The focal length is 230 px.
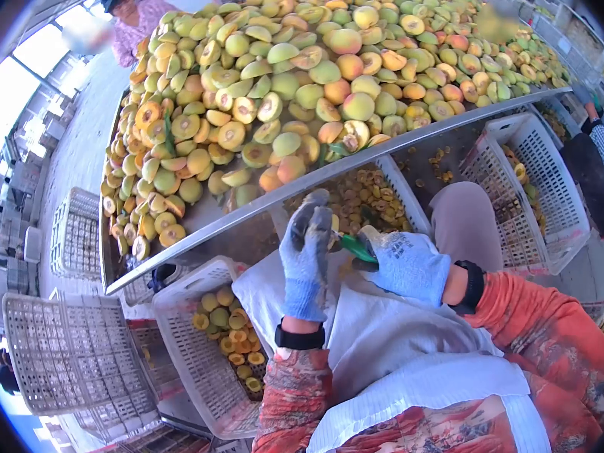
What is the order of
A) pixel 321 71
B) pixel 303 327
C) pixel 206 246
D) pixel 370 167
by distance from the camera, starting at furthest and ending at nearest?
pixel 206 246, pixel 370 167, pixel 321 71, pixel 303 327

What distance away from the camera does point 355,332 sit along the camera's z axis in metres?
0.366

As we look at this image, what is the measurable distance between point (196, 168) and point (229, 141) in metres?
0.099

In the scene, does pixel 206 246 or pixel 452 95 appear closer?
pixel 452 95

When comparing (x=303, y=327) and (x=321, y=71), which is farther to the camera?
(x=321, y=71)

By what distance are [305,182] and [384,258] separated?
22.8 cm

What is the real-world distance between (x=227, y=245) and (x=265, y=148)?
532 mm

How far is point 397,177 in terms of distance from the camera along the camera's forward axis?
1.853 ft

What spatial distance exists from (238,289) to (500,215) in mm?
851

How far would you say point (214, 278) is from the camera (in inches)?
27.12

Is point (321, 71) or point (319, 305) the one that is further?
point (321, 71)

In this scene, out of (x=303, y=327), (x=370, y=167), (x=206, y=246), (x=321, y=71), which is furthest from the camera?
(x=206, y=246)

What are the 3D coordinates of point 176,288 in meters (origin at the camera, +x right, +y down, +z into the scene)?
(-0.401, 0.194, 0.643)

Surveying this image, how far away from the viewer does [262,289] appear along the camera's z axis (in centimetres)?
43.9

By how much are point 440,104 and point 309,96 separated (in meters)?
0.301

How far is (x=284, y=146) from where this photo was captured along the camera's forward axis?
0.434m

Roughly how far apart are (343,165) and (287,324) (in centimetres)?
28.2

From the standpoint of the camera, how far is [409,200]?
1.839ft

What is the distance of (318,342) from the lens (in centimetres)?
27.2

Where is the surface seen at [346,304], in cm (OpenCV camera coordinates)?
(8.4, 14.7, 41.4)

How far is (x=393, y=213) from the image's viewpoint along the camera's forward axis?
1.993 ft

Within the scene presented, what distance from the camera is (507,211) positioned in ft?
1.761

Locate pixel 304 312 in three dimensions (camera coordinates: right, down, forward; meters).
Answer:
(0.003, 0.099, 0.255)
